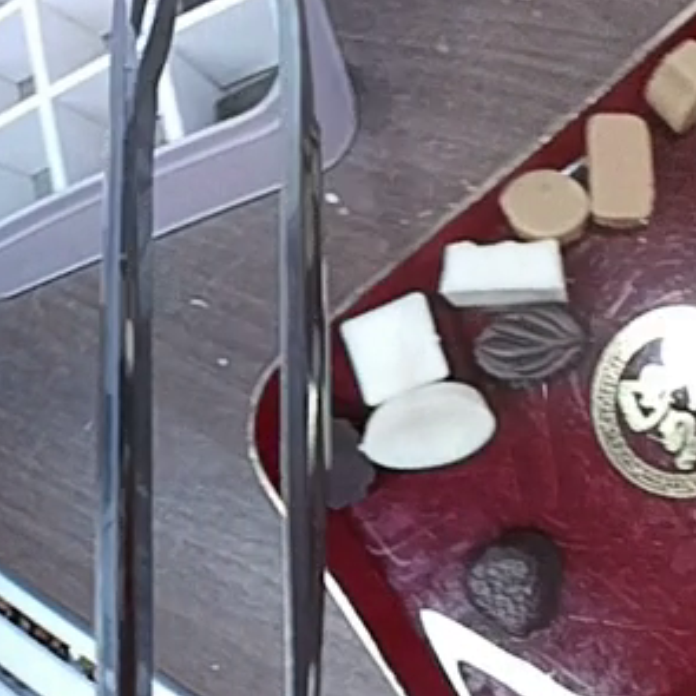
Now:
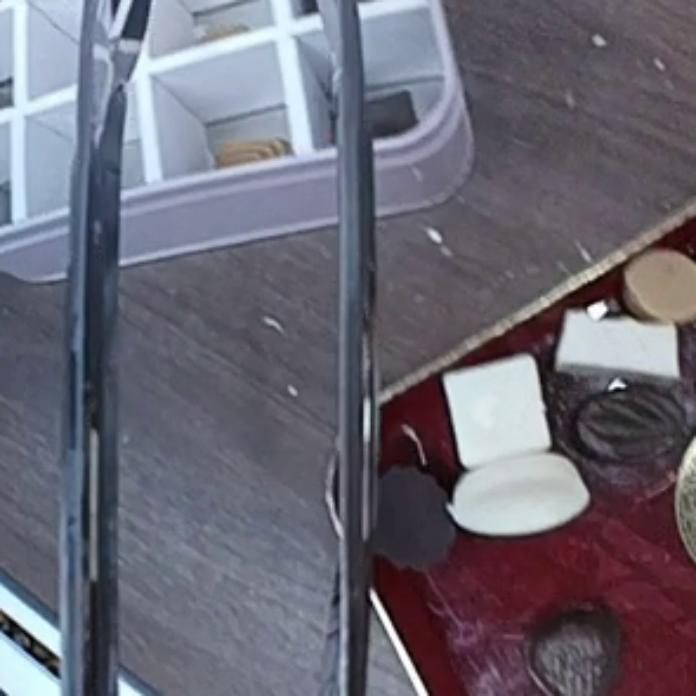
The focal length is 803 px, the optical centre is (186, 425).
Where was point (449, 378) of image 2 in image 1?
[345, 325]
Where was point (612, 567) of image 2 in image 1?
[533, 487]
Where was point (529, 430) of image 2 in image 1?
[427, 362]
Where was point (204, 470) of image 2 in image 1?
[155, 446]
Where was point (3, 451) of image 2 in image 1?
out of view
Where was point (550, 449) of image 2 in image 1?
[450, 377]
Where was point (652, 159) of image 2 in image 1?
[528, 87]
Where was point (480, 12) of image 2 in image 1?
out of view
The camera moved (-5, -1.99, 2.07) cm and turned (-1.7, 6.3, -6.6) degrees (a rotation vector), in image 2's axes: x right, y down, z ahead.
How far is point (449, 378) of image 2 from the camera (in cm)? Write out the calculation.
Same point in image 1: (345, 325)
Lens distortion: too large to triangulate
Estimated depth ≈ 22.3 cm
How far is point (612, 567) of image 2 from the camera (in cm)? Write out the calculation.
Same point in image 1: (533, 487)
Lens distortion: too large to triangulate
Estimated depth ≈ 21.7 cm
